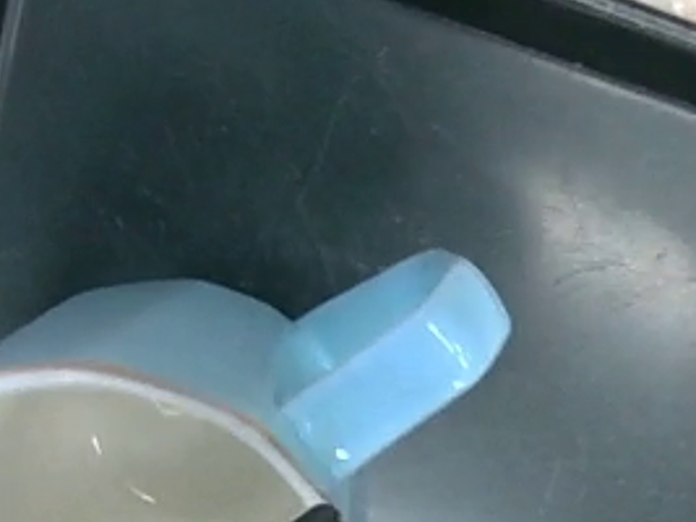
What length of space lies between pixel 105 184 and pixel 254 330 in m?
0.064

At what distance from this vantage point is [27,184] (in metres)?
0.270

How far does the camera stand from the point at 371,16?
261 millimetres

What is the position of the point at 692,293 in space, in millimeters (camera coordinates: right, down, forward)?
(84, 8, 269)

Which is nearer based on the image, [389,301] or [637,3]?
[389,301]

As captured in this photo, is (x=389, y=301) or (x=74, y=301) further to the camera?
(x=74, y=301)

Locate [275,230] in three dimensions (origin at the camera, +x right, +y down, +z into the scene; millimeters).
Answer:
(-16, -6, 270)

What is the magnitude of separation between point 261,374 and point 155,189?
0.094m

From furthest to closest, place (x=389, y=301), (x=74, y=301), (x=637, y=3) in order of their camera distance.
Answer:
1. (x=74, y=301)
2. (x=637, y=3)
3. (x=389, y=301)

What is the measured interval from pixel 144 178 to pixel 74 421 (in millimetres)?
57

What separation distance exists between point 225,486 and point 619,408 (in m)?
0.098

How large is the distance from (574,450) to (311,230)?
0.276ft

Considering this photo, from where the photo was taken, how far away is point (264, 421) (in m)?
0.165

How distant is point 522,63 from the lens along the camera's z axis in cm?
26.1

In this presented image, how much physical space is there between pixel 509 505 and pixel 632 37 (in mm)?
118

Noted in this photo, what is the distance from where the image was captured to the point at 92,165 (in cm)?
26.9

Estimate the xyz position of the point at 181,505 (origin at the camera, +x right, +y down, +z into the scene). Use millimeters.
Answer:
(-39, 59, 277)

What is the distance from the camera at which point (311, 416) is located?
0.560ft

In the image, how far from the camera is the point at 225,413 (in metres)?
0.162

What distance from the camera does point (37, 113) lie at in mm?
268

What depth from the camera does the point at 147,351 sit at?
0.177 m

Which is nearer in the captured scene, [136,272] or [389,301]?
[389,301]

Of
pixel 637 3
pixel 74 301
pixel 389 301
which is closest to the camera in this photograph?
pixel 389 301
